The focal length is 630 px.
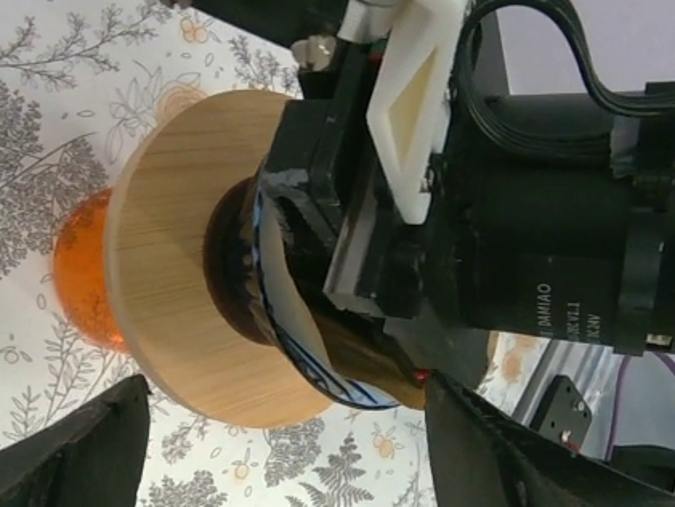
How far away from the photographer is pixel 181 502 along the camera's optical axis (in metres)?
0.34

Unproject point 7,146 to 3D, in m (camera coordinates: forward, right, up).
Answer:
(0.297, -0.160, 0.052)

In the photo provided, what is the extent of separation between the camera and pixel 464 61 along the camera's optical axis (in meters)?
0.13

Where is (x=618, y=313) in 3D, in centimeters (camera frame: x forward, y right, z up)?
(13.0, 5.7, -1.2)

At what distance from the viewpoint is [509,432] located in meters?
0.10

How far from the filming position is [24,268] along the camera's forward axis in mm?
298

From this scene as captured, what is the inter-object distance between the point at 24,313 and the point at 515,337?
40.6 centimetres

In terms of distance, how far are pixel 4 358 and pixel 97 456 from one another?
221 millimetres

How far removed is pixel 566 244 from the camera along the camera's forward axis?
131mm

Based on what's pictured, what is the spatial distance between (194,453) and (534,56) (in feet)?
1.49

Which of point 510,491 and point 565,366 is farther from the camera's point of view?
point 565,366

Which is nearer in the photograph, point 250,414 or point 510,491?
point 510,491

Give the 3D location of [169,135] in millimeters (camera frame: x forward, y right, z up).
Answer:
(201, -54, 37)

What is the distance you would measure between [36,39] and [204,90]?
9.5cm

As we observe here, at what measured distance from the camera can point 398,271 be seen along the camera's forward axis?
117 mm

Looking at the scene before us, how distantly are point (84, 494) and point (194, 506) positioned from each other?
276mm

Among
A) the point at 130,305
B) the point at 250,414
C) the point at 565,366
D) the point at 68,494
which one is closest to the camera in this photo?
the point at 68,494

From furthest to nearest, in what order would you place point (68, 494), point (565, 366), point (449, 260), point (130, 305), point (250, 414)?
point (565, 366)
point (250, 414)
point (130, 305)
point (449, 260)
point (68, 494)

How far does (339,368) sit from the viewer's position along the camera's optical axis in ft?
0.52

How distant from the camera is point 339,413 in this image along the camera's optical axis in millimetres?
422

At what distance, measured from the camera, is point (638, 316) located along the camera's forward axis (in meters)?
0.13
